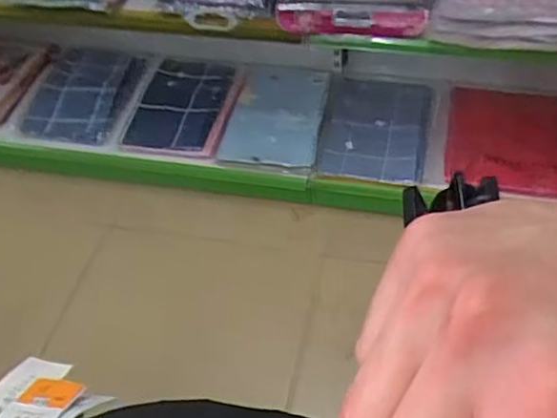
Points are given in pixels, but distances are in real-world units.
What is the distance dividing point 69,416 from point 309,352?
0.690 m

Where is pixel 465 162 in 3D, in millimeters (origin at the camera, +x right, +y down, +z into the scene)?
(471, -116, 1583)

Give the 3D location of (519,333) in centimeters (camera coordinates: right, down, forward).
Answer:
(4.9, 2.5, 12.7)

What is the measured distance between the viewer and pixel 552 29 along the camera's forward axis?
1.140 metres

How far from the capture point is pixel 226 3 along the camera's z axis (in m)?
1.463

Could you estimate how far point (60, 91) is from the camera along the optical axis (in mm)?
1935

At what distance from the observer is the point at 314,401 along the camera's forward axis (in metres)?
1.397

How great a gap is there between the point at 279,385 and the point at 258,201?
0.493 m

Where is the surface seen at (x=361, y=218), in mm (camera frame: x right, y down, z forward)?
(214, 23, 1638)

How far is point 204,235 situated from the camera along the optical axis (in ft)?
5.538

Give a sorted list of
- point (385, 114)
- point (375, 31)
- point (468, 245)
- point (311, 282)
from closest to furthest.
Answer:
point (468, 245)
point (375, 31)
point (311, 282)
point (385, 114)

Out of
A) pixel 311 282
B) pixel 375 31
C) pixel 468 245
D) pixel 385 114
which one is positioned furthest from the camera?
pixel 385 114

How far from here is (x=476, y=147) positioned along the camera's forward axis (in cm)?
159.2

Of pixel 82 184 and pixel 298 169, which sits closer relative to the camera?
pixel 298 169

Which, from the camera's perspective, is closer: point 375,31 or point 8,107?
point 375,31

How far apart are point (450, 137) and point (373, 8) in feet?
1.340

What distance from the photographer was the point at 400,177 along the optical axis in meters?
1.510

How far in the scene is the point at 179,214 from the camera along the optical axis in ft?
5.638

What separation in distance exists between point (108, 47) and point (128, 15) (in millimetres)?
586

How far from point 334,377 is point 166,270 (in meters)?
0.552

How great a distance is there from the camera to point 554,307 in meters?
0.131

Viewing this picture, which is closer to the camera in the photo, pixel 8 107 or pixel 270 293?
pixel 270 293

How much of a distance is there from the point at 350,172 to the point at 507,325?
4.823 ft
